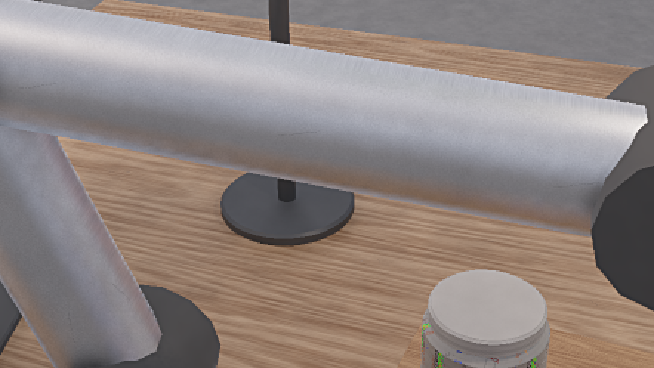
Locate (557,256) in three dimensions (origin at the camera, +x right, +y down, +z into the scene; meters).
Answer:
(0.215, 0.068, 1.046)

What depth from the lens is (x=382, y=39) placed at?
1.45 m

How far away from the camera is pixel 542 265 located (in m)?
1.03

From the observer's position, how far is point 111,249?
2.178 feet

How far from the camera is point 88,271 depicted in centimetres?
64.4

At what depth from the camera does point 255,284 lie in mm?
1017

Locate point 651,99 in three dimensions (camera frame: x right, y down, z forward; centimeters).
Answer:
(16.1, -4.2, 55.5)

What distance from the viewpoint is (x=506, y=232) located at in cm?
108.0

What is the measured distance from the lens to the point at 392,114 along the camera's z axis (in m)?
0.54

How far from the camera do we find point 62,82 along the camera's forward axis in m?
0.56

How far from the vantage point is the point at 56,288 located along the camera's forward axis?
63.8 cm
